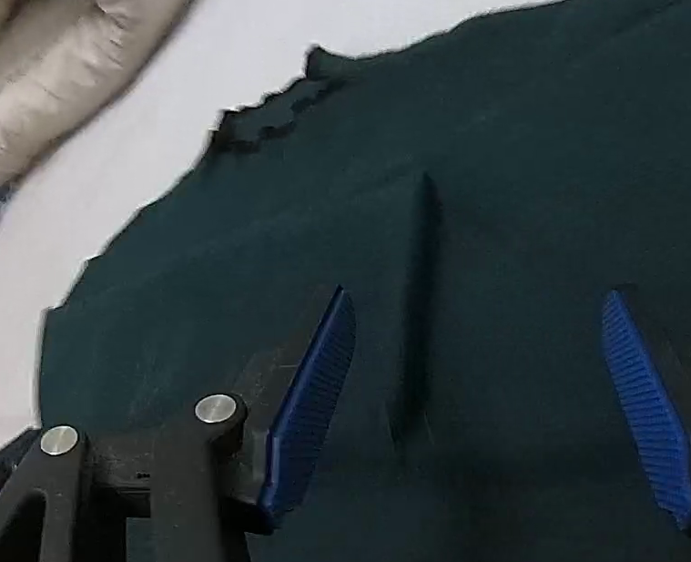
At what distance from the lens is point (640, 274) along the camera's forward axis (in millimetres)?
160

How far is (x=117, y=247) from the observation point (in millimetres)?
464

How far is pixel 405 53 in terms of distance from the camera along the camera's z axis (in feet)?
0.993

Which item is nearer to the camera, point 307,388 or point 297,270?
point 307,388

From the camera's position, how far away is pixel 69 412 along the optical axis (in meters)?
0.375

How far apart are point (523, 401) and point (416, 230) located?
8.3 centimetres

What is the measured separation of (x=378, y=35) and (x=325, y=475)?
27.7 centimetres

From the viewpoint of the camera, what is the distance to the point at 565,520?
0.150 m

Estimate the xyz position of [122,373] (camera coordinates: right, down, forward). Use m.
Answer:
(-0.143, 0.063, 0.340)

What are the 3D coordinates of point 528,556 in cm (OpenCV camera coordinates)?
(4.9, 8.7, 15.3)

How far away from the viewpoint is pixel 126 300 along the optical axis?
366mm

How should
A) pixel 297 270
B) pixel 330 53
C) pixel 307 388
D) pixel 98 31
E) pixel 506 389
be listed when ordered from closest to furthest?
pixel 307 388, pixel 506 389, pixel 297 270, pixel 330 53, pixel 98 31

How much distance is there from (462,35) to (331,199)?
112 mm

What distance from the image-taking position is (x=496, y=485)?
0.556 ft

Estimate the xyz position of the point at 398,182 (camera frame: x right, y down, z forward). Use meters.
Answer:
(0.023, -0.043, 0.244)

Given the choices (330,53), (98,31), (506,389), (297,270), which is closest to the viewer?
(506,389)

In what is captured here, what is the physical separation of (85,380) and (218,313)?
15.8 centimetres

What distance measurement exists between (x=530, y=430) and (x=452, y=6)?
10.16 inches

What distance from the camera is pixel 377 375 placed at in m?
0.212

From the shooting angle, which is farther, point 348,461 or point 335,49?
point 335,49

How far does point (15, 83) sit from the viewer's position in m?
0.862

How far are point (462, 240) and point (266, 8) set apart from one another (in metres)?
0.428

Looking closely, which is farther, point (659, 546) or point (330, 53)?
point (330, 53)
